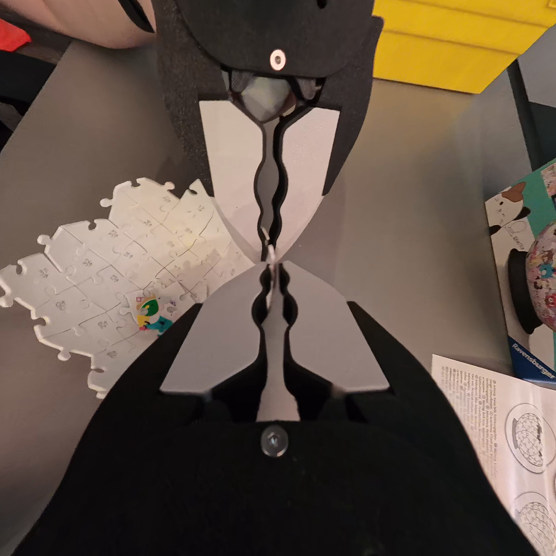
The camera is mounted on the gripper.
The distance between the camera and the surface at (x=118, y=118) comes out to 0.243m.
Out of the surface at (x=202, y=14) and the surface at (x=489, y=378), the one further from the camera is the surface at (x=489, y=378).
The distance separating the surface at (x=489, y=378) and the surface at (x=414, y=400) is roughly 0.218m.
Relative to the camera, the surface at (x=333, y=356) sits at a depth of 0.073m.
